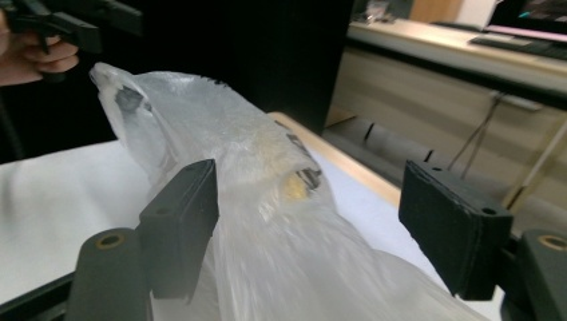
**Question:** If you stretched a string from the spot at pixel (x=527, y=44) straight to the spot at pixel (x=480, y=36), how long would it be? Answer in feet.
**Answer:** 0.7

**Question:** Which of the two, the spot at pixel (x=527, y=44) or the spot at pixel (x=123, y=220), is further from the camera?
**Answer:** spot at pixel (x=527, y=44)

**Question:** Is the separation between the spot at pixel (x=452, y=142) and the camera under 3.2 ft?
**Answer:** no

